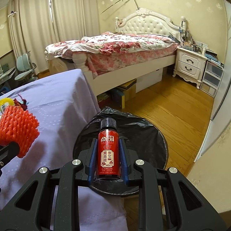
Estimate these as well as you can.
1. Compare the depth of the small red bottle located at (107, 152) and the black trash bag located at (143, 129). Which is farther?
black trash bag
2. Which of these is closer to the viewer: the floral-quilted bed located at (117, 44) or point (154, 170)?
point (154, 170)
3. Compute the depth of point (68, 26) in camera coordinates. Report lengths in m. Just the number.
1.966
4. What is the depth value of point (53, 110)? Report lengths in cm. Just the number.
21.9
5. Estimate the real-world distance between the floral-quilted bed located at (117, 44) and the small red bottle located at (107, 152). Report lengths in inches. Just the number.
34.0
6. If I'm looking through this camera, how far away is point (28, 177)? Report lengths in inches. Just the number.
4.2
